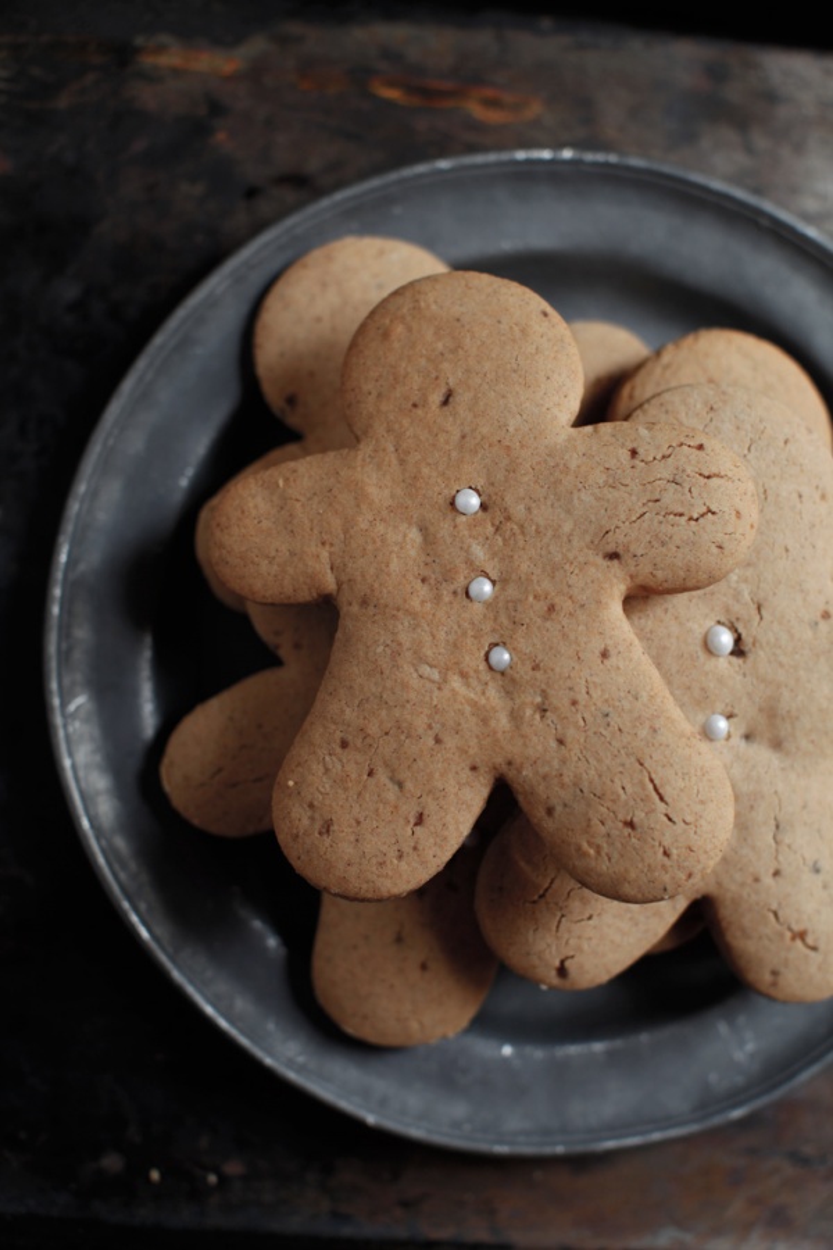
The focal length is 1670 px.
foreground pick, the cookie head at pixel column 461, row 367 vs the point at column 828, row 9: The cookie head at pixel column 461, row 367.
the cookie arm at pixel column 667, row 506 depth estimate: 282 mm.
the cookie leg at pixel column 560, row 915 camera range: 310 mm.
